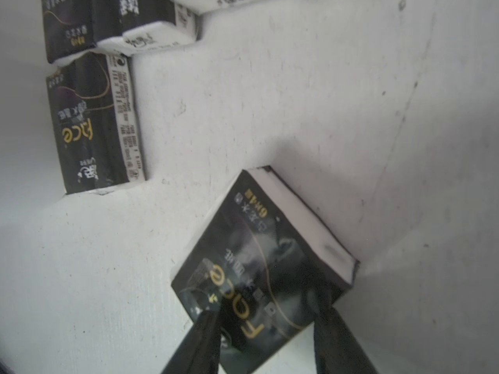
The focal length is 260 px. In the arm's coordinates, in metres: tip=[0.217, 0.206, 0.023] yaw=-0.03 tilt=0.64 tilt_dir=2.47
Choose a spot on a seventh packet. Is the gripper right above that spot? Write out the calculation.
Seventh packet: at (261, 248)
Spot straight below the gripper: (257, 317)
Offset right in the image ≈ 0.006 m
Offset up in the image ≈ 0.028 m
Image right, in the arm's axes = (cos(yaw), sin(yaw)) = (cos(-0.03), sin(-0.03)) = (1.000, -0.030)
Image up, in the arm's axes = (-sin(yaw), cos(yaw)) = (0.030, 1.000)
Move = offset right × image right + offset up × image up = 0.006 × (1.000, -0.030) + 0.028 × (0.030, 1.000) = (0.007, 0.028) m
Goal = tip + move = (0.217, 0.206) + (0.007, 0.028) = (0.224, 0.234) m
Distance to move = √(0.007² + 0.028²) = 0.029 m
Lined up (within 0.02 m)? 0.029 ≥ 0.02, so no
